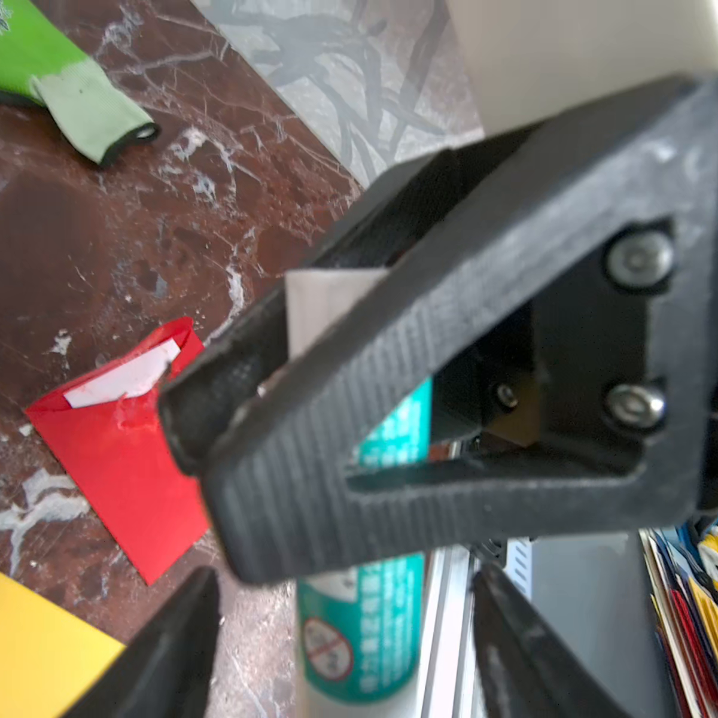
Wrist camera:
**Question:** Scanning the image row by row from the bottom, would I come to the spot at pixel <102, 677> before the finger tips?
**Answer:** Yes.

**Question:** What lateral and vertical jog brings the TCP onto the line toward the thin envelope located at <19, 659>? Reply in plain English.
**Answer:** For the TCP to aim directly at the thin envelope located at <19, 659>, the required in-plane correction is 14.3 cm to the left and 10.2 cm down.

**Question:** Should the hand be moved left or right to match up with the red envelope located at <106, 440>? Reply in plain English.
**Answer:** The side of the gripper that the red envelope located at <106, 440> is on is the left.

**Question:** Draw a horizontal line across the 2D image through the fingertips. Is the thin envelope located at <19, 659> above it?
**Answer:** No.

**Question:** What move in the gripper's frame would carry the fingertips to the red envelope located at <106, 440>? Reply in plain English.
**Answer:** The fingertips will meet the red envelope located at <106, 440> after a gripper-frame move of 13.6 cm to the left, 5.5 cm down and 12.3 cm forward.

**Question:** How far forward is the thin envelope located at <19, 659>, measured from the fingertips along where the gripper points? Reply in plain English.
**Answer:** Ignoring sideways offset, the thin envelope located at <19, 659> is ahead of the fingertips along the tool axis by 3.9 cm.

